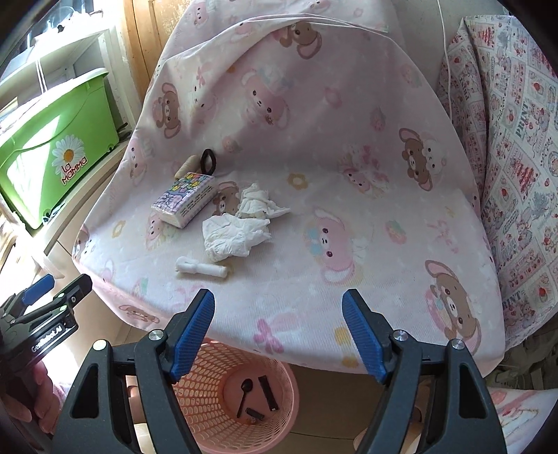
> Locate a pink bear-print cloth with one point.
(348, 209)
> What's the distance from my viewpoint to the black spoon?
Estimated at 444 mm.
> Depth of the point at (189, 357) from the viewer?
Roughly 71 mm from the viewpoint.
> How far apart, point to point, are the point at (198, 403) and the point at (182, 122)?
roughly 553 mm
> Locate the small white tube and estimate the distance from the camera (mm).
(200, 268), 183 mm
